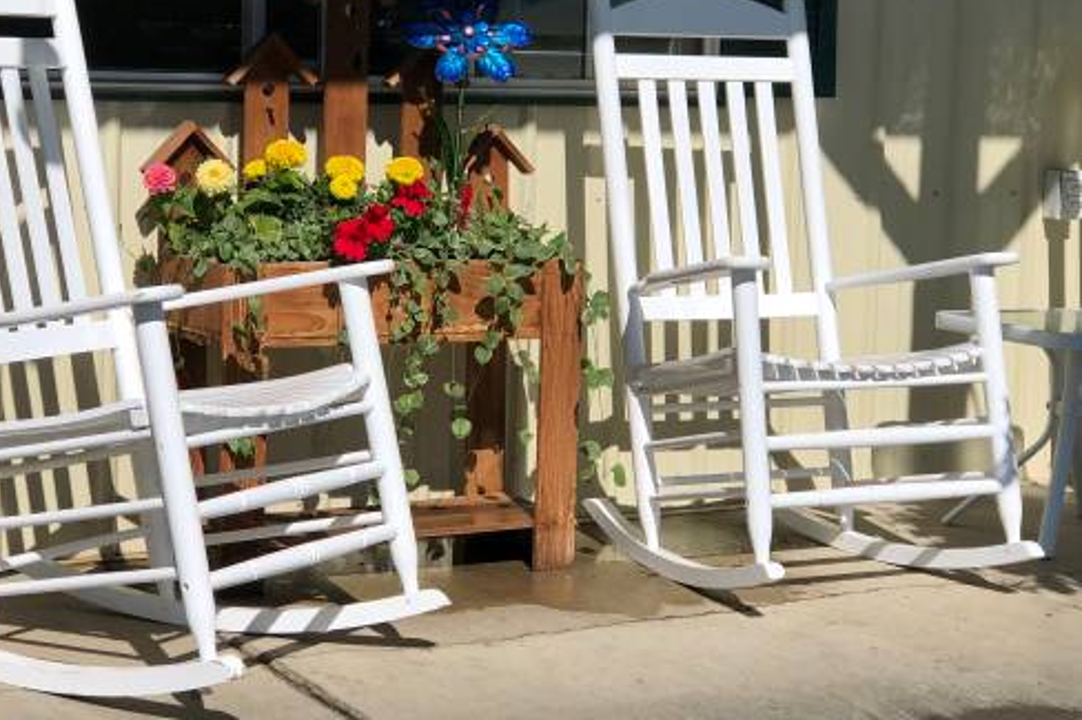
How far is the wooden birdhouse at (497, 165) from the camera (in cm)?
419.5
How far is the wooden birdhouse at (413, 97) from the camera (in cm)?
418.4
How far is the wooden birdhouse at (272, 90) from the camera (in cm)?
405.1
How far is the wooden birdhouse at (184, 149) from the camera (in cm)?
398.3
